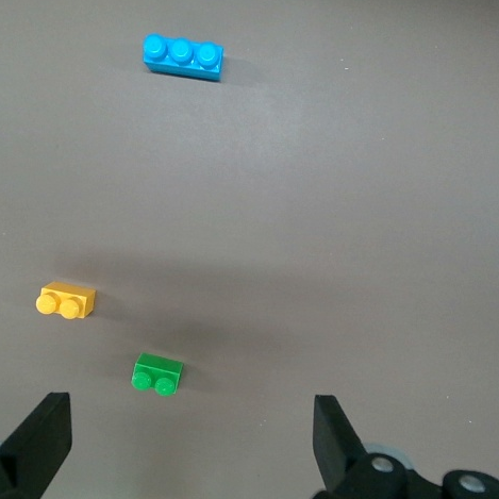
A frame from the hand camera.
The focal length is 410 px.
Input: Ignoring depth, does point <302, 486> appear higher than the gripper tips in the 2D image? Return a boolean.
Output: False.
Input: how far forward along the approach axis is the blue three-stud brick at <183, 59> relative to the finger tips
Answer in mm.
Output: Approximately 350 mm.
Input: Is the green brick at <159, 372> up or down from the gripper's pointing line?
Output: Down.
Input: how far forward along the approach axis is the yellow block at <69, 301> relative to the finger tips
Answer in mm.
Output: Approximately 371 mm.
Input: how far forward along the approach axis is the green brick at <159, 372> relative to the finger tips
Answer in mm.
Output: Approximately 384 mm.
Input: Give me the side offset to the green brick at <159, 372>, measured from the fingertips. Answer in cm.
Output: 7.4 cm to the left.
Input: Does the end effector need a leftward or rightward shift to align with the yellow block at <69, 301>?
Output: Left.
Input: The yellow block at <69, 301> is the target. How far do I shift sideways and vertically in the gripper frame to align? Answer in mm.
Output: 187 mm to the left, then 40 mm down.
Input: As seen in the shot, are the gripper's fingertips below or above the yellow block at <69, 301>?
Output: Below.
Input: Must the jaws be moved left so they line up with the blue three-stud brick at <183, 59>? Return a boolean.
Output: True
